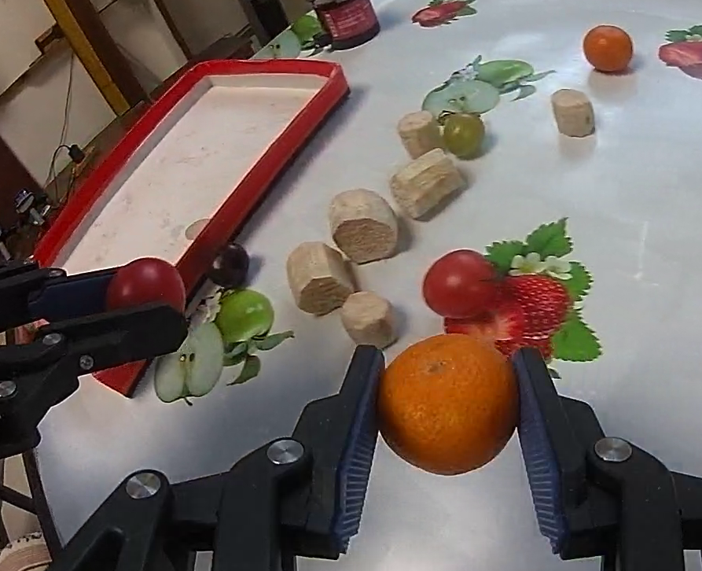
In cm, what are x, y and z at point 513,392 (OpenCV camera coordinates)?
(3.7, 2.6, 10.7)

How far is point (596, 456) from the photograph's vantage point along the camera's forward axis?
2.96 inches

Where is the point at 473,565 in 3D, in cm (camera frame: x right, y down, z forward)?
(4.1, 10.8, 15.9)

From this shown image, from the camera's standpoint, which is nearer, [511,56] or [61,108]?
[511,56]

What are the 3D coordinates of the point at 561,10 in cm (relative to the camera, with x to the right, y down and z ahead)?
(18.4, -25.0, 35.8)

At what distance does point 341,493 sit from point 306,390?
0.160 m

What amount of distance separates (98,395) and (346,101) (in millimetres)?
301

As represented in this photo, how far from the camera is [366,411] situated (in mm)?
102

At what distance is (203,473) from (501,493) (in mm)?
150

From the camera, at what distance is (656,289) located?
0.187m

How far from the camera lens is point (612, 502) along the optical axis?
0.224 ft

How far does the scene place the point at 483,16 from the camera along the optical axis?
399mm

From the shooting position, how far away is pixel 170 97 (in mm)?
458

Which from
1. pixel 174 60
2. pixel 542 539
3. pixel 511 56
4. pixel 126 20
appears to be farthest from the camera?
pixel 174 60

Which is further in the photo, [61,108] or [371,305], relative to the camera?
[61,108]

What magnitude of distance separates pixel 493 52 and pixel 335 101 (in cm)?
13.7

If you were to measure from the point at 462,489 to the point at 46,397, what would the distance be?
153mm

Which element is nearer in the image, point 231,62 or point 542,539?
point 542,539

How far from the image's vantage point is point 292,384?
24.2 centimetres

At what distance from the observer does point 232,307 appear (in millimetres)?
293

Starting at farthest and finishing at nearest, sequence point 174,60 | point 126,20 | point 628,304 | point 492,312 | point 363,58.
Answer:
point 174,60 → point 126,20 → point 363,58 → point 492,312 → point 628,304

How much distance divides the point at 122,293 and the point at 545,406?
147mm

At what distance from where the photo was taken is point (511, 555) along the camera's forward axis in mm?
155
